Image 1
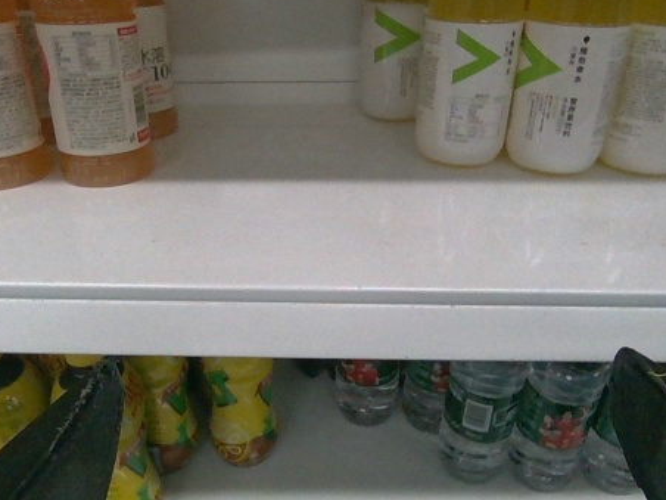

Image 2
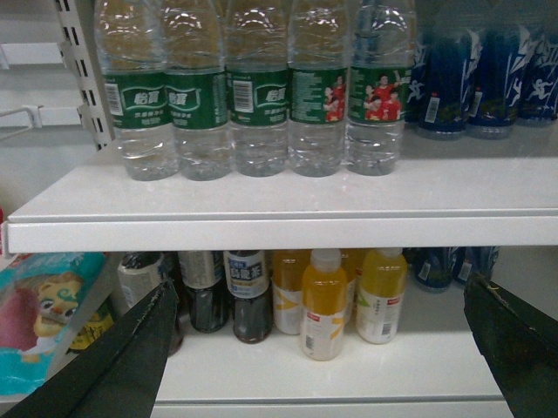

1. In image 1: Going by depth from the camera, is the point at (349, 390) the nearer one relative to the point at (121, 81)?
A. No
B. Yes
A
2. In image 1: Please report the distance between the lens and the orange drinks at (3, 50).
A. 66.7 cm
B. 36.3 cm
B
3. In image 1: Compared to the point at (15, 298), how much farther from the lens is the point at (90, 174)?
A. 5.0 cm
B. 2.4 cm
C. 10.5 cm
C
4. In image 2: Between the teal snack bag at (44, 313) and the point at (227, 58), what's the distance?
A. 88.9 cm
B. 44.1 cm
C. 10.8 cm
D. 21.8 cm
B
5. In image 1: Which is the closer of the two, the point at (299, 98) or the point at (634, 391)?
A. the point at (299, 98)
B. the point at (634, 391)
B
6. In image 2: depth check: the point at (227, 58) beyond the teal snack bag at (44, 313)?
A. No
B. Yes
A
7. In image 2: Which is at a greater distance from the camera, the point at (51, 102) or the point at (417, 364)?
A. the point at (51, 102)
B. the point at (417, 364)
A
